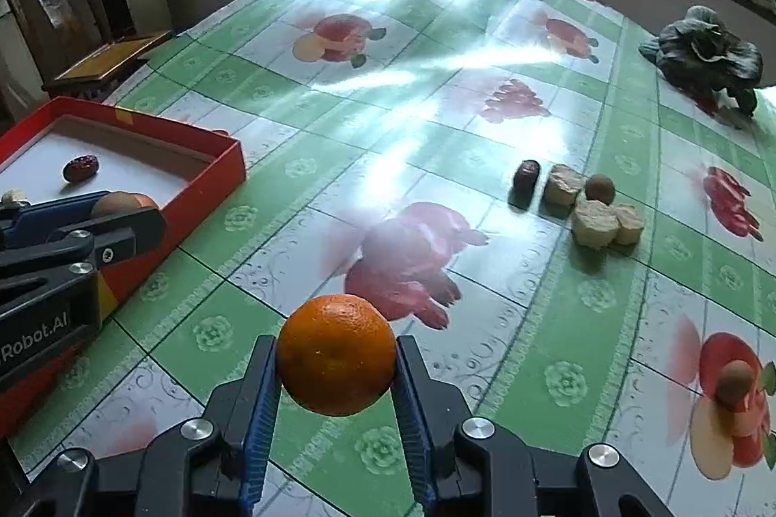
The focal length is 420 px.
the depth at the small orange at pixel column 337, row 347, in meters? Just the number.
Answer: 0.104
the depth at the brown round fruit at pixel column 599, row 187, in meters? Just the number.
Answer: 0.222
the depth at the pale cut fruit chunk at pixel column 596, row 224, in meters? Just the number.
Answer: 0.202
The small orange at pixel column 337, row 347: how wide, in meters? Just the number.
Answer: 0.032
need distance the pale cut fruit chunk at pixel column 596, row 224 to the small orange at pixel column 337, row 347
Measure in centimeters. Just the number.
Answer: 18.1
